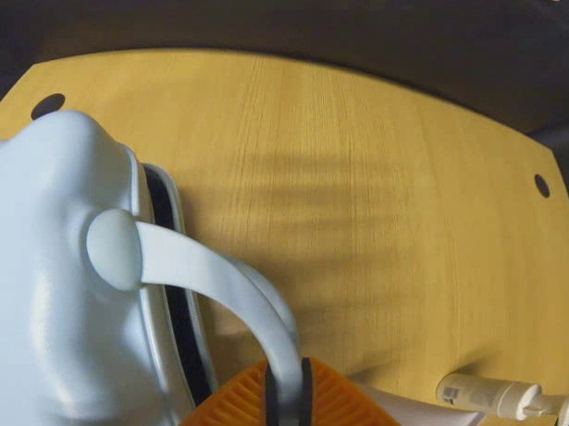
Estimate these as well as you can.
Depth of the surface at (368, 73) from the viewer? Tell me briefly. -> The camera is 0.400 m from the surface at (368, 73).
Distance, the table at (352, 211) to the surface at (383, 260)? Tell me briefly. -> That's roughly 0.065 m.
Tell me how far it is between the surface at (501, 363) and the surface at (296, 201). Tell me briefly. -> About 0.352 m.
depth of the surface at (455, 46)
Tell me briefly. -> The depth is 0.299 m.
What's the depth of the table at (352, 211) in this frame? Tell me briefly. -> 0.298 m.
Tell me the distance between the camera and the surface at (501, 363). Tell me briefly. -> Its depth is about 0.256 m.
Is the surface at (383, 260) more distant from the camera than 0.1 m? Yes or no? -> yes
